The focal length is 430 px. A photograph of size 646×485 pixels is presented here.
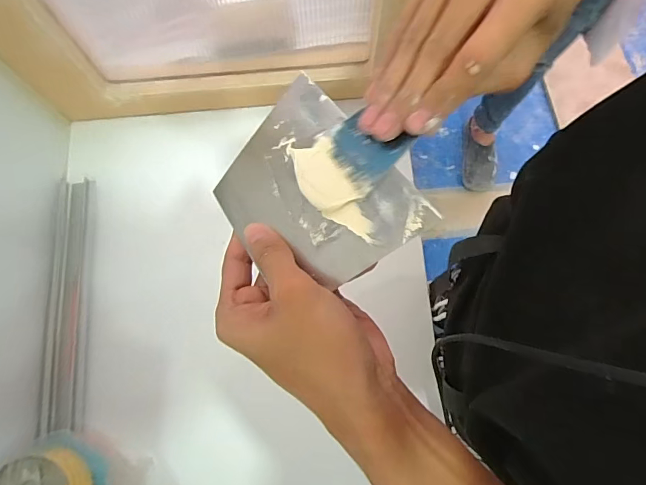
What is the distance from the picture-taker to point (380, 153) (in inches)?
9.03

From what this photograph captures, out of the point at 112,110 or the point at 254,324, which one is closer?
the point at 254,324

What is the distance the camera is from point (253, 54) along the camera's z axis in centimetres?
59.6

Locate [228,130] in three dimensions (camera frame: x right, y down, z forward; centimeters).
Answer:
(-14.3, -16.9, 64.0)

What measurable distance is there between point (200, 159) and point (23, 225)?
25.2 cm

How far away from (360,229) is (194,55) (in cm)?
49.7

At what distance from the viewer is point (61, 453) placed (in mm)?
426

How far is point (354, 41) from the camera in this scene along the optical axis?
1.975 ft

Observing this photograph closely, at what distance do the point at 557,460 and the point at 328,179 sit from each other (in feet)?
0.690

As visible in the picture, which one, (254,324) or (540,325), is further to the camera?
(540,325)

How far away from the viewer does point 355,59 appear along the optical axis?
1.968 feet

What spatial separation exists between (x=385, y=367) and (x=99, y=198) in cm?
54.6

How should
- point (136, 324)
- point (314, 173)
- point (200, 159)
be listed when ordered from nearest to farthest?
1. point (314, 173)
2. point (136, 324)
3. point (200, 159)

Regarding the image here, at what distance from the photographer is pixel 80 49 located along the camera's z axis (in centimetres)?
52.7

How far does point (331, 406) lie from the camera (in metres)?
0.200

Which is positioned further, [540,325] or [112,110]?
[112,110]

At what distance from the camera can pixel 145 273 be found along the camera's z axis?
61.2 centimetres

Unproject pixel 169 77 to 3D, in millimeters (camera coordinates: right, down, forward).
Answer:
(-217, -233, 599)

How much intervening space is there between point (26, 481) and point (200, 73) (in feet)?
1.688

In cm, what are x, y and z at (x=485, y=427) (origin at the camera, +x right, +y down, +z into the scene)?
(11.1, 12.7, 29.1)

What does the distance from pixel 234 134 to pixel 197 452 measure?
43.7 centimetres

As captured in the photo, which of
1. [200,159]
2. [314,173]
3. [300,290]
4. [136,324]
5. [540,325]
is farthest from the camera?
[200,159]

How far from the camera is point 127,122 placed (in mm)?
633
